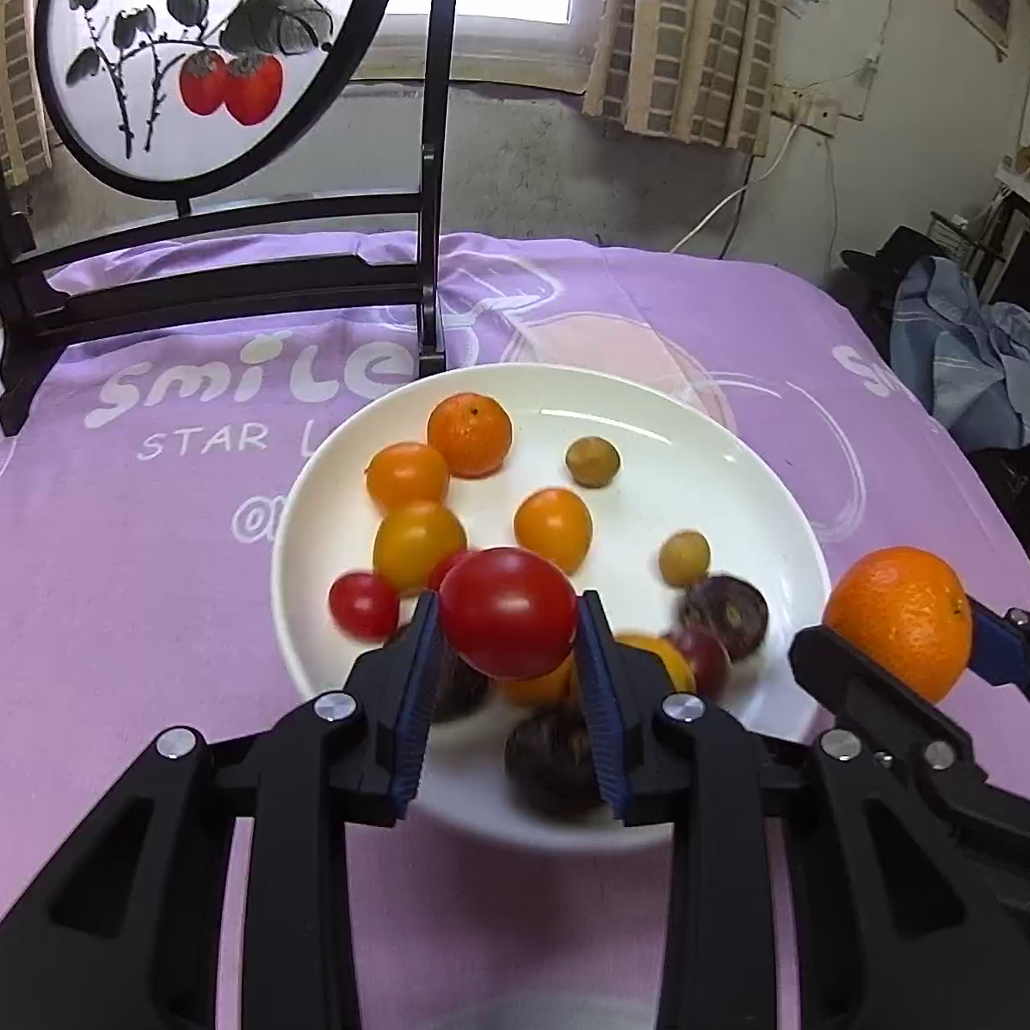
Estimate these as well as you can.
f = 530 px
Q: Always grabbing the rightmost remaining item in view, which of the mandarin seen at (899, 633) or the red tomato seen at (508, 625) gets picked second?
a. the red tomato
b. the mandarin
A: a
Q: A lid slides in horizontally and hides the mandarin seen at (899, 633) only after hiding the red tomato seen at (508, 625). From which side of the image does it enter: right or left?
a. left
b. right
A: a
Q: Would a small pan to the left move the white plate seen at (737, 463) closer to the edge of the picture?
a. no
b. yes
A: b
